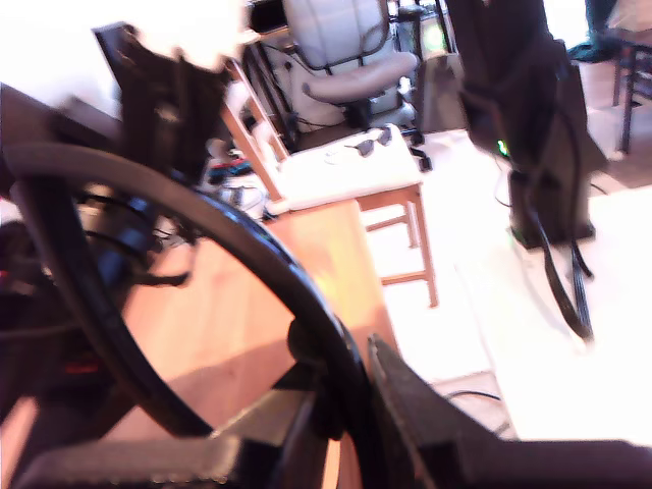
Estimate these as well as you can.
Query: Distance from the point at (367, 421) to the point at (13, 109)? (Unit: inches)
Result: About 10.1in.
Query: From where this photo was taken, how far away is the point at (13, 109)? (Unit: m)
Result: About 0.248m.
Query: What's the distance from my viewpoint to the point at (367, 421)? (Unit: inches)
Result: About 4.1in.
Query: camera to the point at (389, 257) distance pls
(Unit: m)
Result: About 1.735m.
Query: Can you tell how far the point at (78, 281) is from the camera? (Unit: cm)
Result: About 11.2cm.
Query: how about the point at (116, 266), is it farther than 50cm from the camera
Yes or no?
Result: No.
